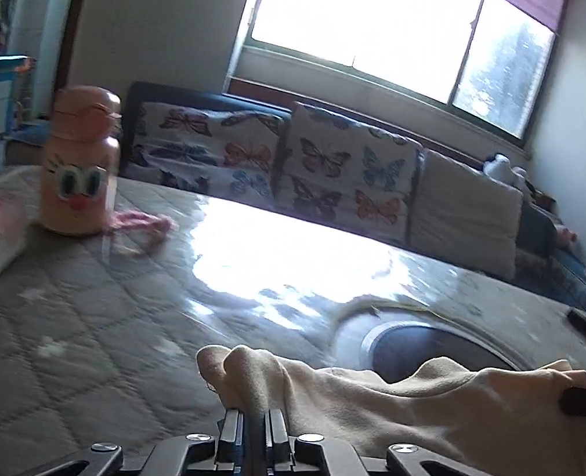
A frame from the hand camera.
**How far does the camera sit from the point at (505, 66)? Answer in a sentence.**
The distance from the camera to the point at (505, 66) is 2.69 m.

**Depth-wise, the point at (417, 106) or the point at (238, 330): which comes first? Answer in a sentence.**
Of the point at (417, 106) and the point at (238, 330), the shallower in depth is the point at (238, 330).

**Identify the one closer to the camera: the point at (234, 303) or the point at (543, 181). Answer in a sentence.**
Of the two, the point at (234, 303) and the point at (543, 181), the one nearest the camera is the point at (234, 303).

